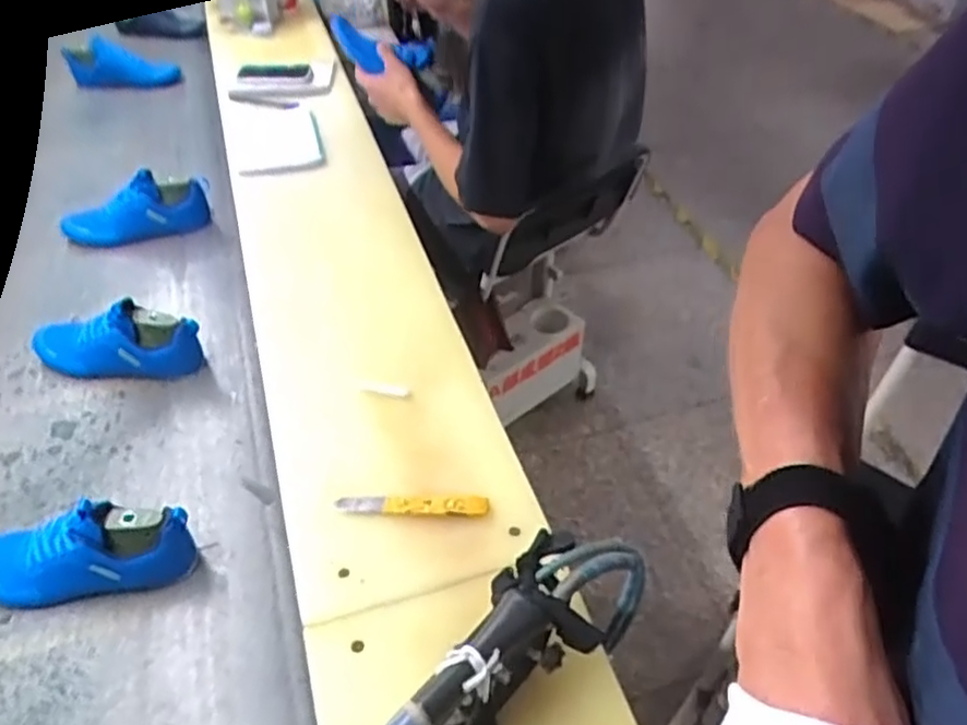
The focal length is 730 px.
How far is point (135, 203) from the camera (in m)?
1.288
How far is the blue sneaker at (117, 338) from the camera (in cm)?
106.3
